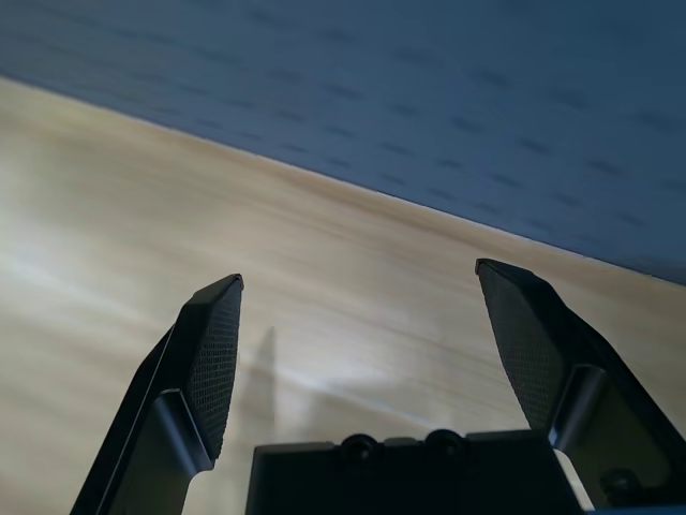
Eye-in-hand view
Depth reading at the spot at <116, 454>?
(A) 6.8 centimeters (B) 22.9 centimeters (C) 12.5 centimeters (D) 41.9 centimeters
(A) 6.8 centimeters
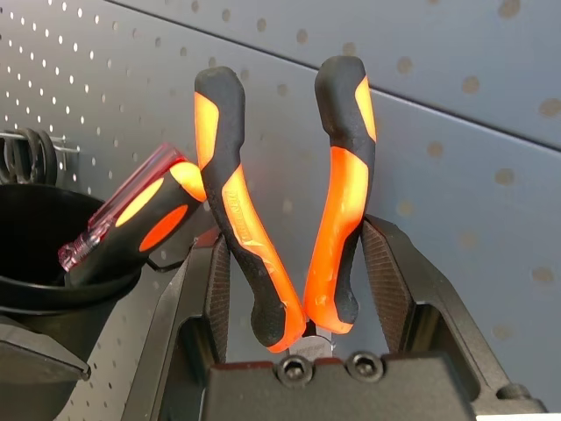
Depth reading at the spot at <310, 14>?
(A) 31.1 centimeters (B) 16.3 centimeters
(B) 16.3 centimeters
